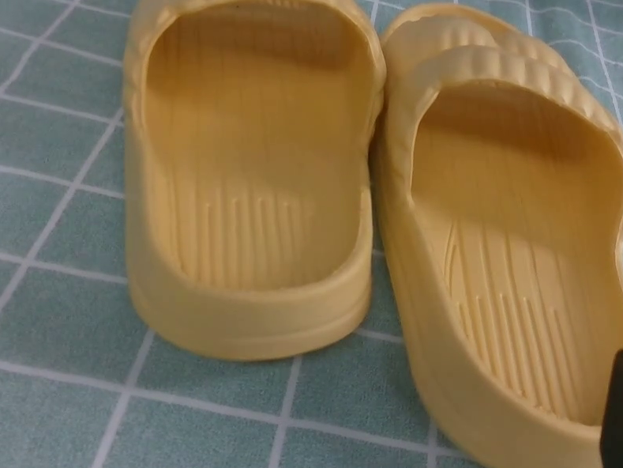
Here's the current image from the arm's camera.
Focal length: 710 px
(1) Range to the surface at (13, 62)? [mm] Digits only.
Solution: 320
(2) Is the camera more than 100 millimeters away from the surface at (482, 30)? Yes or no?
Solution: Yes
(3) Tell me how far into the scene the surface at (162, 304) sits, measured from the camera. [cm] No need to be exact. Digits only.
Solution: 22
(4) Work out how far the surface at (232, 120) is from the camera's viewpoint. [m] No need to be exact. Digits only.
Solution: 0.29
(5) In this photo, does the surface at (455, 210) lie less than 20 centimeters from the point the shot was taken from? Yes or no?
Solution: No
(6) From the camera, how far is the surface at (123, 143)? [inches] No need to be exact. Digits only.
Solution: 12
